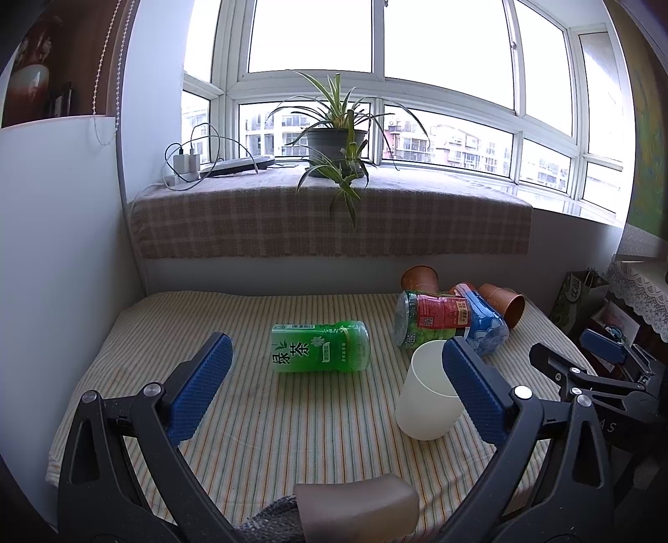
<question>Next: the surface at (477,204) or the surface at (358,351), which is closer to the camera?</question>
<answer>the surface at (358,351)</answer>
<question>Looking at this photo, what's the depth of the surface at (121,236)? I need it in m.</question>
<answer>0.404 m</answer>
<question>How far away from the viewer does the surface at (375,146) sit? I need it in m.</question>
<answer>1.096 m</answer>
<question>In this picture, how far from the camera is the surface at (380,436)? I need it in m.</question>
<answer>0.227 m</answer>
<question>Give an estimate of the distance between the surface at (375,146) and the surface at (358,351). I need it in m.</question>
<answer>1.052 m</answer>
